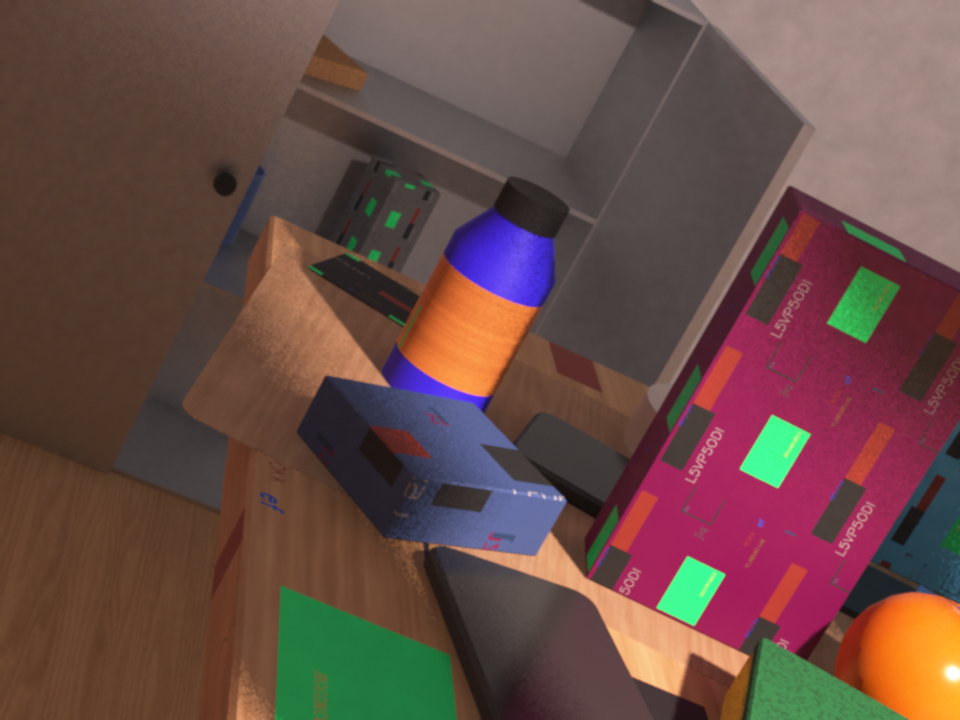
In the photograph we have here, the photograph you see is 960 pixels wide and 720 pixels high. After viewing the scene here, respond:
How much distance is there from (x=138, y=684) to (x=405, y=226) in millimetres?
716

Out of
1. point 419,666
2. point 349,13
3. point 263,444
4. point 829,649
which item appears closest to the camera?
point 419,666

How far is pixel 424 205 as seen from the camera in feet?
8.463

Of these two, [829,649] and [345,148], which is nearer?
[829,649]

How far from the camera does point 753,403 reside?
0.777 metres

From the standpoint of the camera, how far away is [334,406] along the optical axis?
77.7 cm

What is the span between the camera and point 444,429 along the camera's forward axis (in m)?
0.793

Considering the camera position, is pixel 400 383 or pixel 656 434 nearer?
pixel 656 434

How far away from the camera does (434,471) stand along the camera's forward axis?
29.51 inches

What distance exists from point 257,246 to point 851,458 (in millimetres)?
361

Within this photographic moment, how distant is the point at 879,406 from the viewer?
77.6cm

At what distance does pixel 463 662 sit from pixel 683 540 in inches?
5.75

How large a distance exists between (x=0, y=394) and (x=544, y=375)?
1.608 metres

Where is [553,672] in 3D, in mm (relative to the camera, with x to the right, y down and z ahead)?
(25, 106, 695)

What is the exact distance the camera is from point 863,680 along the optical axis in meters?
0.772

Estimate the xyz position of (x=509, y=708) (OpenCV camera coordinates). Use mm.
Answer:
(9, 112, 656)

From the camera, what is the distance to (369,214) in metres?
2.572
